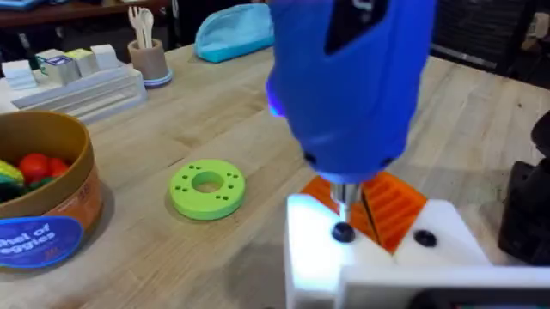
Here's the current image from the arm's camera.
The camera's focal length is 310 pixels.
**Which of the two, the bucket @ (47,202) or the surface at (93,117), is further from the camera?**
surface at (93,117)

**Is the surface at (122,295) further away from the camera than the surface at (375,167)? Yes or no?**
yes

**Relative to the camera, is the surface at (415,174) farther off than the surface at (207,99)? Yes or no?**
no

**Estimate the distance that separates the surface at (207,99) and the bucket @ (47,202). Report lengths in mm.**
348

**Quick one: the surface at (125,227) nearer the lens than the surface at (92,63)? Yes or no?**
yes

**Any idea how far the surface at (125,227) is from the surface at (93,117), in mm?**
228

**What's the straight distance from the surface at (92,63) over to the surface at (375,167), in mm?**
503

